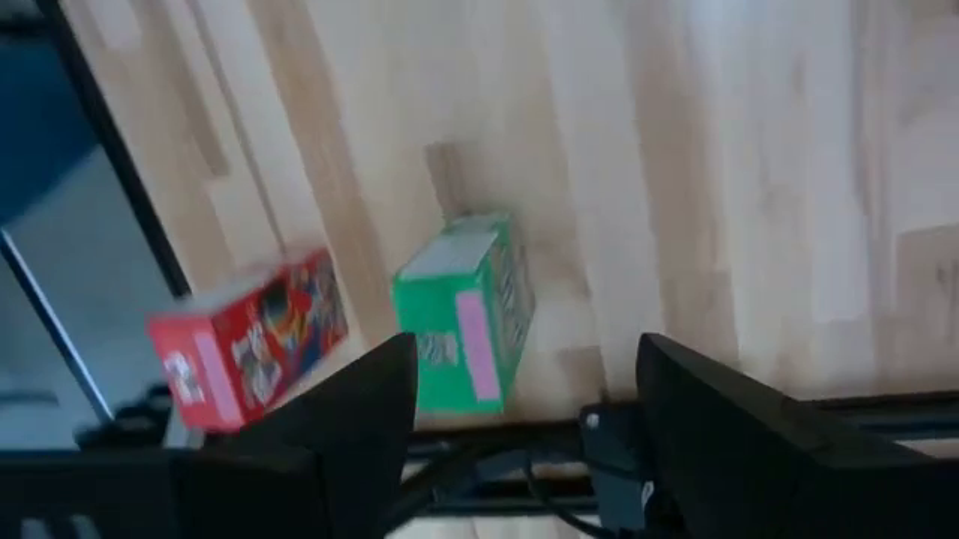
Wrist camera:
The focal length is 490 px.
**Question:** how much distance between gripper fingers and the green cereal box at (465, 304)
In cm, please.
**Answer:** Distance is 10.6 centimetres.

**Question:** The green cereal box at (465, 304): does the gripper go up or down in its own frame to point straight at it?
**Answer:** The gripper should go down.

